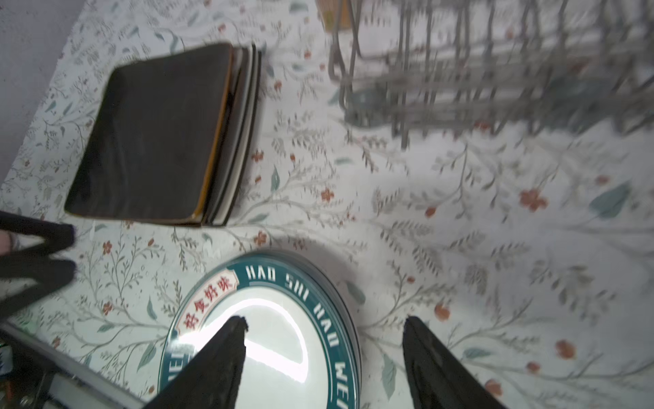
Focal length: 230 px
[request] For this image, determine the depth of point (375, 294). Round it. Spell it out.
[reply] twenty-one centimetres
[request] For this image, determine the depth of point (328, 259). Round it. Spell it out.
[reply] twenty-three centimetres
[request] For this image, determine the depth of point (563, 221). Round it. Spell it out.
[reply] eighteen centimetres
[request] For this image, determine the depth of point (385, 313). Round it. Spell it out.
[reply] twenty-one centimetres
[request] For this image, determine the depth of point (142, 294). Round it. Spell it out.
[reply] twenty-nine centimetres
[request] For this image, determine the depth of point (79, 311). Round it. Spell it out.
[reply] thirty-one centimetres
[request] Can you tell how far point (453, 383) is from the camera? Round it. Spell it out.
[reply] six centimetres
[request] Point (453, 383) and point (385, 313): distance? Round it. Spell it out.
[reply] fifteen centimetres
